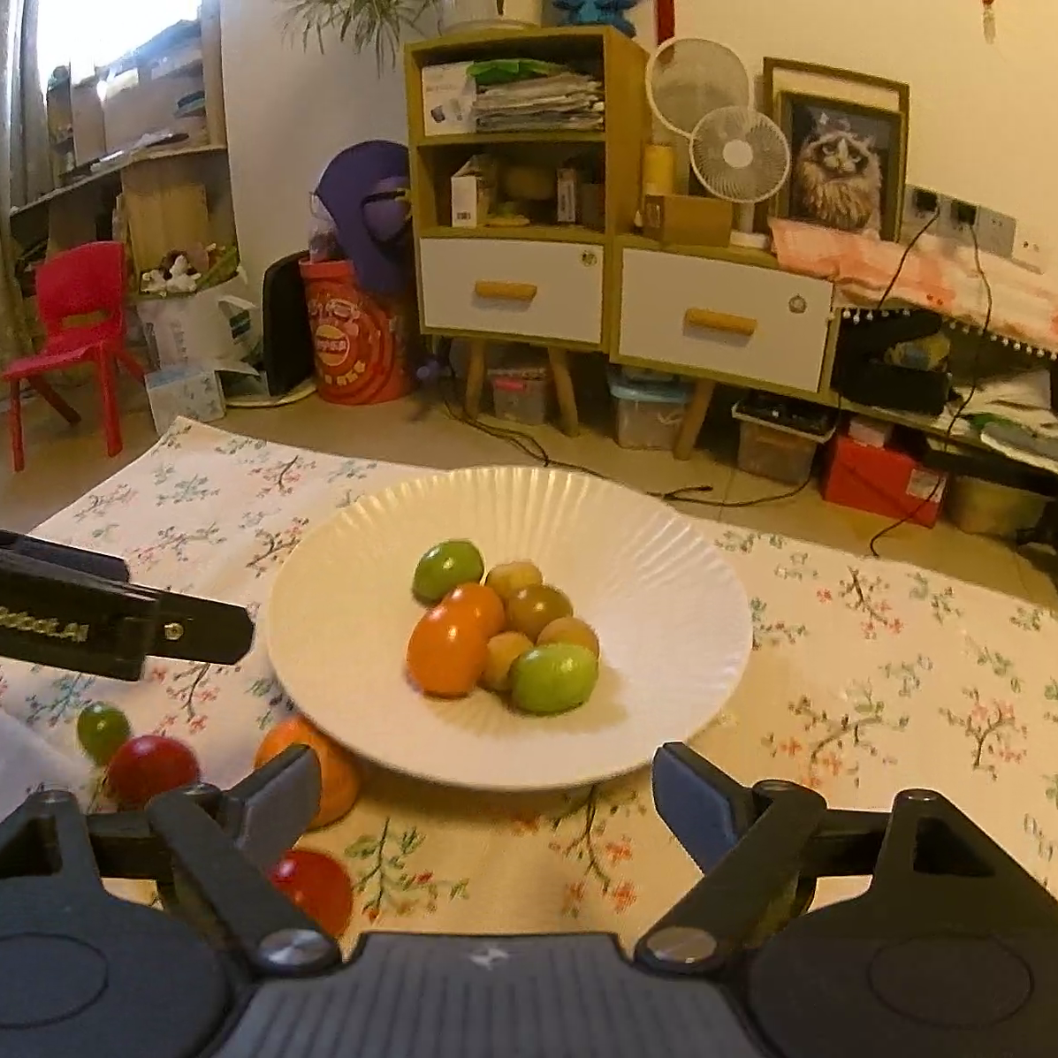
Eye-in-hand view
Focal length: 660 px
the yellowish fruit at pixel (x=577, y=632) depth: 275 millimetres
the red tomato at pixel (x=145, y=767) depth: 226 millimetres
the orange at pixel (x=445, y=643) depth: 263 millimetres
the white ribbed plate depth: 301 millimetres
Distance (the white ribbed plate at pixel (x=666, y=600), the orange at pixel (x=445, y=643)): 109 millimetres
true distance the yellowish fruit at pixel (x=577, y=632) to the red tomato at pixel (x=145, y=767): 185 millimetres
